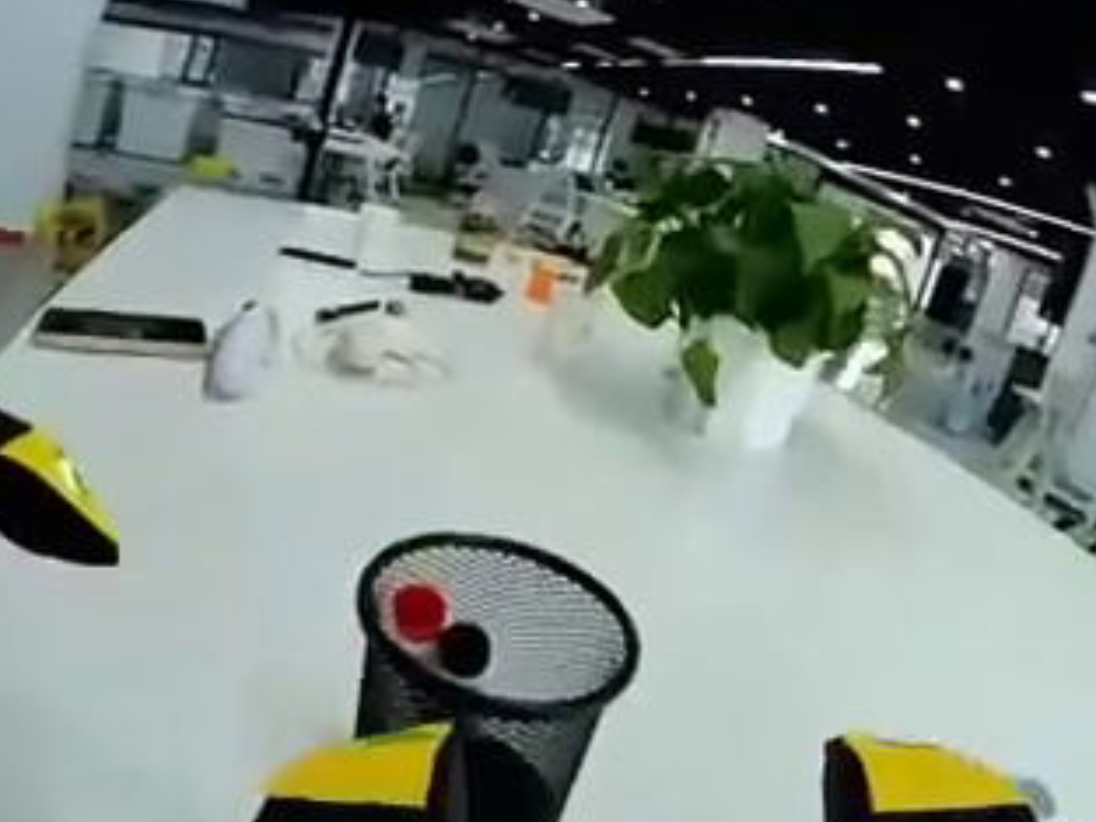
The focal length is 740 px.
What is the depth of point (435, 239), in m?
1.538
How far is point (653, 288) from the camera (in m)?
0.742
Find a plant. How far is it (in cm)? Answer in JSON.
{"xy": [744, 243], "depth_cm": 68.4}
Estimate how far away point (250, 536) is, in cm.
36.6
